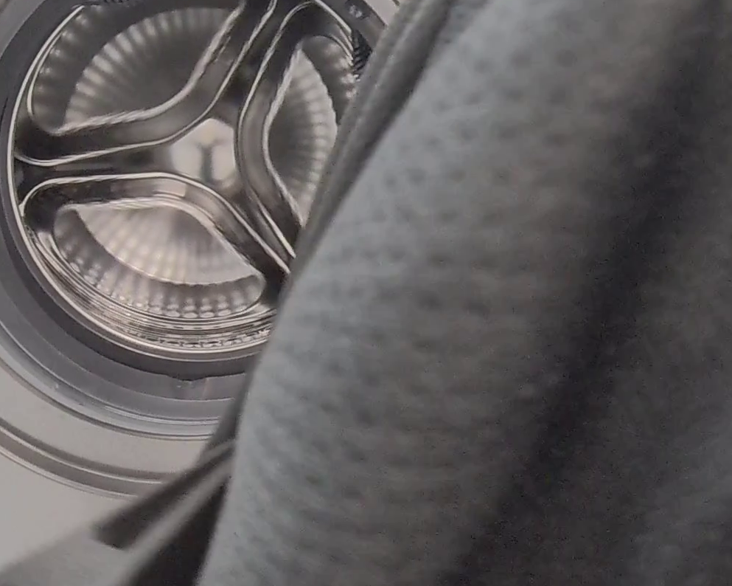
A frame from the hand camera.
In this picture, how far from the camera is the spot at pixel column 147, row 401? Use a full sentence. The z-distance from the camera to the spot at pixel column 147, row 401 is 23.6 cm.
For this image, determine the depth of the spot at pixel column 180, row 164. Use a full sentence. The spot at pixel column 180, row 164 is at a depth of 43.6 cm.
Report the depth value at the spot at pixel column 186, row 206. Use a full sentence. The depth of the spot at pixel column 186, row 206 is 45.9 cm.
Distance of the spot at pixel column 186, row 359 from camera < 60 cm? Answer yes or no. Yes
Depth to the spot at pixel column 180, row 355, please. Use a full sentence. The estimated depth of the spot at pixel column 180, row 355 from the camera is 30.1 cm.
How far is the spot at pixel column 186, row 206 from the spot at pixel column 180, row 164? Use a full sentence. The Euclidean distance from the spot at pixel column 186, row 206 to the spot at pixel column 180, row 164 measures 5.2 cm.
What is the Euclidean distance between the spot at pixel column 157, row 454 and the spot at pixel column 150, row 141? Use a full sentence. The straight-line distance between the spot at pixel column 157, row 454 and the spot at pixel column 150, row 141 is 34.7 cm.
